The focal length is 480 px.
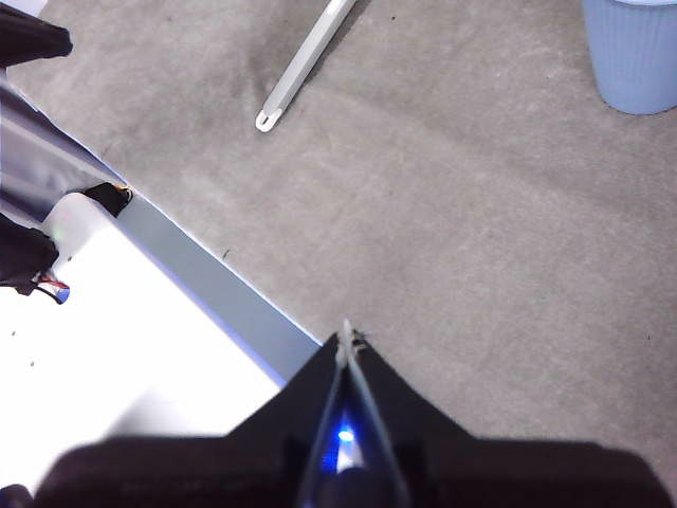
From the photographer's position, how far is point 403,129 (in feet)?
1.214

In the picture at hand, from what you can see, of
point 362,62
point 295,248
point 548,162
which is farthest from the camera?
point 362,62

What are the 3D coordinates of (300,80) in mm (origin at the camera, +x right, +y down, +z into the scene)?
(-41, -154, 430)

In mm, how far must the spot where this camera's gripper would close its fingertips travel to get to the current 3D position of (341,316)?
212

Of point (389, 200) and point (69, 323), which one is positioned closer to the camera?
point (389, 200)

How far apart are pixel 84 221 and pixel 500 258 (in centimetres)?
44.0

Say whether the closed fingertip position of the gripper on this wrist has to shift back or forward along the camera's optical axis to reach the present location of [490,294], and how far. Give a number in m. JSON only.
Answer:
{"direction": "forward", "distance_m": 0.171}

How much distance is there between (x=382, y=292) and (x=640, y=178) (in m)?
0.175

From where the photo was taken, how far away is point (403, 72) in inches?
15.22

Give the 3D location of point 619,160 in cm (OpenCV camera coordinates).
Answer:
(16.8, -5.7, 29.7)

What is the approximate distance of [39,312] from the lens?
0.496 meters

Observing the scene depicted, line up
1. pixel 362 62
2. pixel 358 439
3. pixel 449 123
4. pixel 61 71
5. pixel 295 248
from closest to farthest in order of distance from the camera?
pixel 358 439
pixel 449 123
pixel 295 248
pixel 362 62
pixel 61 71

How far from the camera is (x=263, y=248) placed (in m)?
0.392

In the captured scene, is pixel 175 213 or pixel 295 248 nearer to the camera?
pixel 295 248

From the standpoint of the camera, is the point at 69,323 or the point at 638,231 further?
the point at 69,323

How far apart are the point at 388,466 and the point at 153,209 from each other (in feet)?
1.513

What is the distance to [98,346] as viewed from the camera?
17.67 inches

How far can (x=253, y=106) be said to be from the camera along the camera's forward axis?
44.7 centimetres

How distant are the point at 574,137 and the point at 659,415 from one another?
0.568ft

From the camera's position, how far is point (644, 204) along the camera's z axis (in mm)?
283

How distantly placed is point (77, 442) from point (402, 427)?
0.449 meters

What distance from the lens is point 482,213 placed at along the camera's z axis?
323mm

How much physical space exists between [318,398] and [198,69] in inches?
19.00

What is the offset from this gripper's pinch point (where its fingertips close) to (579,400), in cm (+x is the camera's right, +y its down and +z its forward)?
(13.0, 5.7, 13.4)

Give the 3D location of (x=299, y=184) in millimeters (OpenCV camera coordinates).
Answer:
(-39, -57, 397)

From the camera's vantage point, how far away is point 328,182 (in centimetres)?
38.5

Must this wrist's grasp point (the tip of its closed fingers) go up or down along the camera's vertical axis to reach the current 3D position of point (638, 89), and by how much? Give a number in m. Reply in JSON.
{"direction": "up", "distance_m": 0.112}
